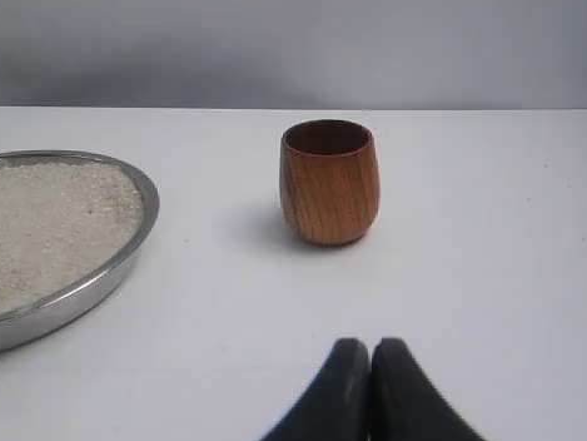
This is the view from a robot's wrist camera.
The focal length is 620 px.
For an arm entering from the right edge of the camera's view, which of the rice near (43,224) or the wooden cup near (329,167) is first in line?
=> The wooden cup
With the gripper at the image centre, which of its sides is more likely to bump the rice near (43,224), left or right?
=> Left
